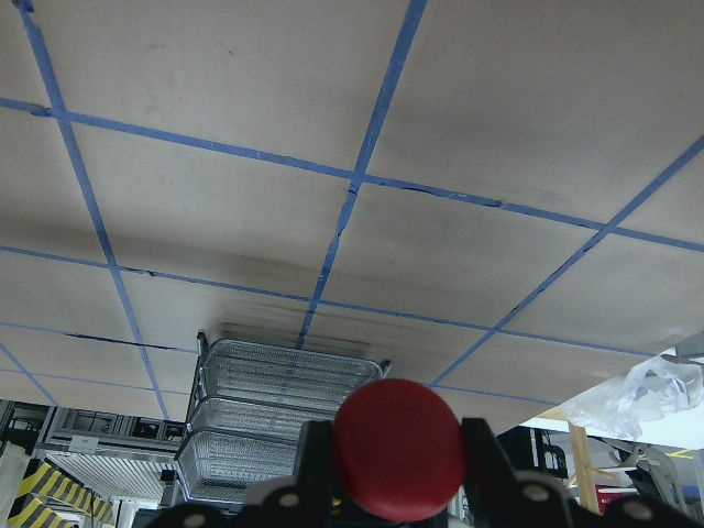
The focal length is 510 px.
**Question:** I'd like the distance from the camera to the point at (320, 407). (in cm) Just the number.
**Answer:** 88.2

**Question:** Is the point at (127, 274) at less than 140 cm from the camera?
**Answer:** Yes.

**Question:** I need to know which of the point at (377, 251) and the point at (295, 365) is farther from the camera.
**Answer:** point at (295, 365)

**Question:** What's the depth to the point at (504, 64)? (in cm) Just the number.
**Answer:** 33.6

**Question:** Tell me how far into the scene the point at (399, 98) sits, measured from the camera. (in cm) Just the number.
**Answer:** 36.5

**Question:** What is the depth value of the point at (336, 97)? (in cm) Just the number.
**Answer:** 36.9

